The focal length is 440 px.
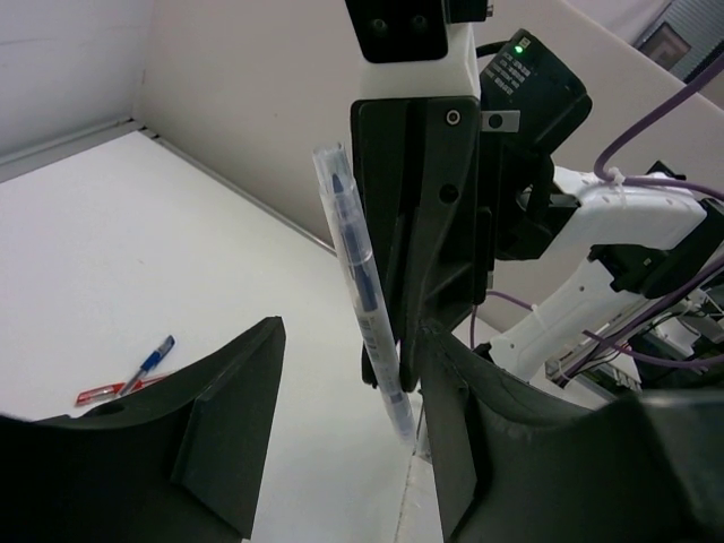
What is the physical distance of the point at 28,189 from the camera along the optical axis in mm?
627

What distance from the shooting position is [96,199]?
67.8 centimetres

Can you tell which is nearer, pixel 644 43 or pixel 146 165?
pixel 146 165

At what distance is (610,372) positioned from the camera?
105.7 centimetres

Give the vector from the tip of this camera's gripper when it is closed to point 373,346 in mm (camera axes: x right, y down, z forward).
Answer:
(9, 7, 1)

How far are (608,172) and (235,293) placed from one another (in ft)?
1.725

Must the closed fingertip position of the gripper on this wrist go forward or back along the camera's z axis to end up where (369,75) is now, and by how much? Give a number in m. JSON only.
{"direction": "forward", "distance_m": 0.048}

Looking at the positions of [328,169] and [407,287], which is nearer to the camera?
[328,169]

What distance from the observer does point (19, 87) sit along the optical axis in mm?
635

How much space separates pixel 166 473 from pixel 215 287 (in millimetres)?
642

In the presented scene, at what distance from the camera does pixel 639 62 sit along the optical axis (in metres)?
0.634

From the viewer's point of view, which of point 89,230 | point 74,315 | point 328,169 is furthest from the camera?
point 89,230

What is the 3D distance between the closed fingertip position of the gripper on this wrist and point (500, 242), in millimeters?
206

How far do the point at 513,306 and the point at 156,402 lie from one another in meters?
0.947

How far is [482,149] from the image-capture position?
0.210 m

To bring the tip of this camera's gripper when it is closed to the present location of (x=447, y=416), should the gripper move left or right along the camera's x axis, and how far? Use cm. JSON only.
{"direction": "right", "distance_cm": 2.5}

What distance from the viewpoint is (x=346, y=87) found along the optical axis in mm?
767

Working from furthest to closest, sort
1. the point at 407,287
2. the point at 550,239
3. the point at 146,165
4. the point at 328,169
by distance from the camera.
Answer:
the point at 146,165 → the point at 550,239 → the point at 407,287 → the point at 328,169

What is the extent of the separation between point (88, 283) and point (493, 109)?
0.550m

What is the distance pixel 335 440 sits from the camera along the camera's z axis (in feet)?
1.956

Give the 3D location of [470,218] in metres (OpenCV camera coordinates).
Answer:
(0.048, -0.025, 0.206)

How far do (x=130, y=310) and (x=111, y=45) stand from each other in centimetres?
47.6

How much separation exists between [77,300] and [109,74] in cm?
45.3

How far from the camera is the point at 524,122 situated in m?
0.262

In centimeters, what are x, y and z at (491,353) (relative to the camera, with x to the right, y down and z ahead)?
(17.7, 11.5, 62.5)

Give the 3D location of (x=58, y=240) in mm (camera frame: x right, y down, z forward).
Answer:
(-417, -43, 595)

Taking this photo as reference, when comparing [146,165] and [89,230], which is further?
[146,165]
